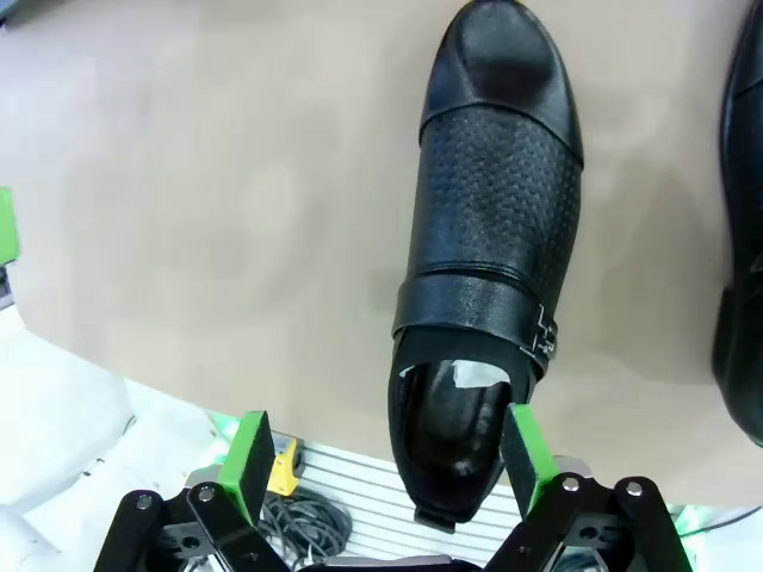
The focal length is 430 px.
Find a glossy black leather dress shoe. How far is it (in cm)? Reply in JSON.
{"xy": [496, 213], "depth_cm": 18.0}
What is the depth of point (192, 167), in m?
0.283
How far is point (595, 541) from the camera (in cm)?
8.5
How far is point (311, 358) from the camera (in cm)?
31.1
